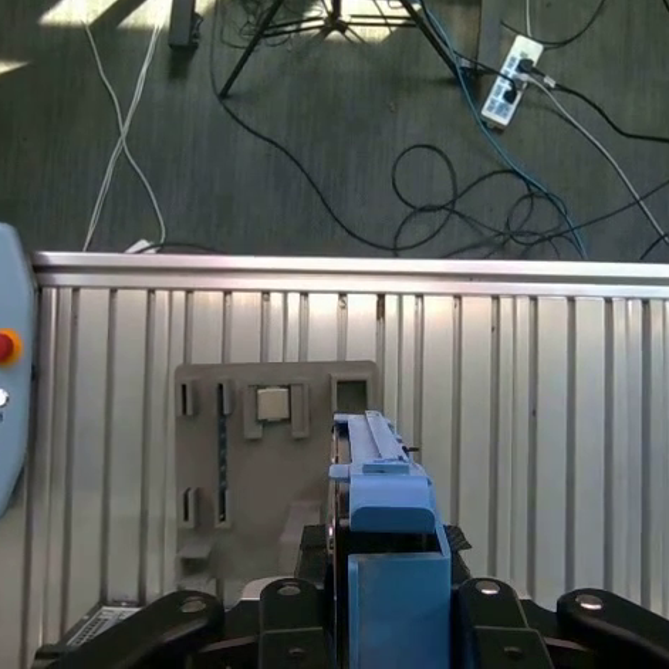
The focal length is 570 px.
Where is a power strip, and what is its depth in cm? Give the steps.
Location: (502, 104)
Opposite edges: (492, 124), (531, 40)
Span in pixels = √((531 − 492)² + (124 − 40)²) = 93 px
True span ≈ 24.4 cm
Distance from the camera = focal length × true span / span in pixels = 570 × 24.4 / 93 = 149.5 cm
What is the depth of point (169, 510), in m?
0.577
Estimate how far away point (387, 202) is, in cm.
144.3
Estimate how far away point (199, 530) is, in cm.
56.5
